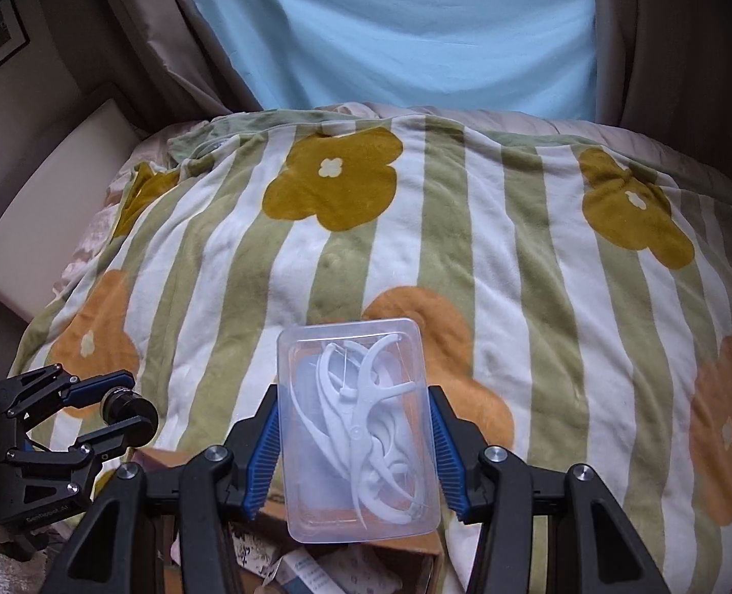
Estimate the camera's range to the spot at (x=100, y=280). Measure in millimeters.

439 mm

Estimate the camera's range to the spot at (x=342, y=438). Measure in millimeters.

103 mm

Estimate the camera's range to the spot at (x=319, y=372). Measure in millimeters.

115 mm

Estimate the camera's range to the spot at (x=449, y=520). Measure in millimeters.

236 mm

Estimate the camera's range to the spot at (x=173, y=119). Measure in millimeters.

766 mm

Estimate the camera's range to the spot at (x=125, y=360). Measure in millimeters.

398 mm

